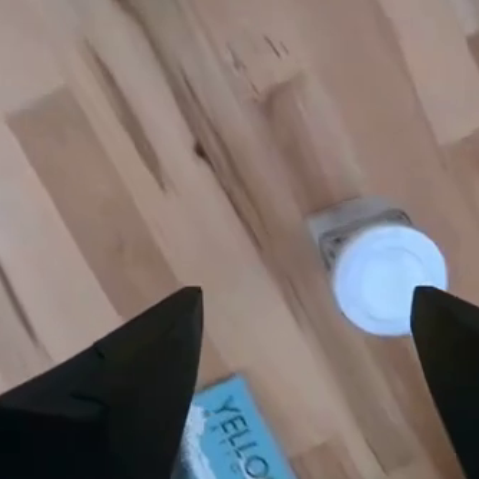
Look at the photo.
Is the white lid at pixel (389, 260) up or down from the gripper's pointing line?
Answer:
Down
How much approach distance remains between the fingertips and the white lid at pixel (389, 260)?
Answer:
71 millimeters
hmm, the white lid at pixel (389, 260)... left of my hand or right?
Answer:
Right
